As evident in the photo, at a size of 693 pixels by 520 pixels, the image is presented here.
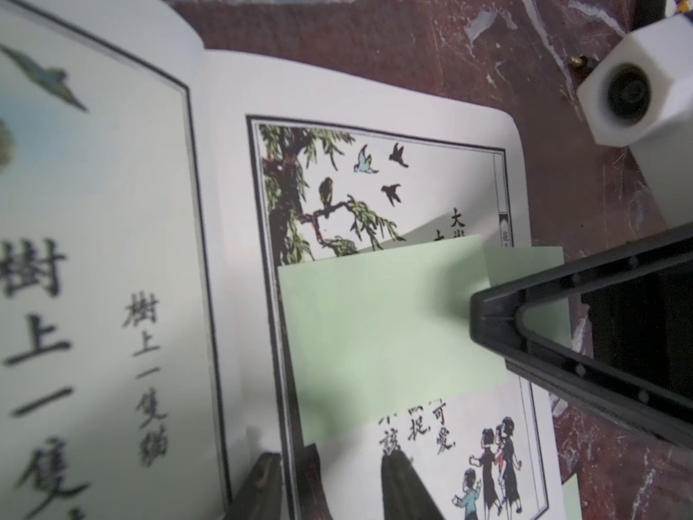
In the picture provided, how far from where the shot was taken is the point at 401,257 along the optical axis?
0.428ft

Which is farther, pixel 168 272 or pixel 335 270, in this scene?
pixel 335 270

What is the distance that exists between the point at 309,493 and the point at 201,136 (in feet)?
0.347

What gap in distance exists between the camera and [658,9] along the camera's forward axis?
0.295m

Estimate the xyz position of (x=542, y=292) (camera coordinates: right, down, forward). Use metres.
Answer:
(0.060, 0.010, 0.109)

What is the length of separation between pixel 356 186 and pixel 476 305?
0.182ft

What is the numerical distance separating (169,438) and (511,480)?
15.0cm

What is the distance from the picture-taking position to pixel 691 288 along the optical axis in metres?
0.101

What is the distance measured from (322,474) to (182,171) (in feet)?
0.313

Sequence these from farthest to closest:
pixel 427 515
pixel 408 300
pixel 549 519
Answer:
1. pixel 549 519
2. pixel 408 300
3. pixel 427 515

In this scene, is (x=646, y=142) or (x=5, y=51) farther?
(x=646, y=142)

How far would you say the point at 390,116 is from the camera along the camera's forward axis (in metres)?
0.139

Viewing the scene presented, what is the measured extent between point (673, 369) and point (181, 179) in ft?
0.497

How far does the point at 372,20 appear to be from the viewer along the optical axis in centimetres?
14.3

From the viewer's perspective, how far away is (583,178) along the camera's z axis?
231 mm

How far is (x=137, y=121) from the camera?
0.085 m

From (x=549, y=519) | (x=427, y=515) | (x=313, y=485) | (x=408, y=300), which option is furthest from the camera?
(x=549, y=519)

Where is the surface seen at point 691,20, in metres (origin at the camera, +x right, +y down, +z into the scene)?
(0.116, -0.076, 0.124)

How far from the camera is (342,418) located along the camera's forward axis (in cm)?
11.2

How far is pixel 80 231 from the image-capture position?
2.96 inches

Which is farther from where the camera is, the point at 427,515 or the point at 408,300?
the point at 408,300

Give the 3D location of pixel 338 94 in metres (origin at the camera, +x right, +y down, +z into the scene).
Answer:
(-0.003, -0.056, 0.126)

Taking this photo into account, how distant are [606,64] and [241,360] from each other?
167 millimetres
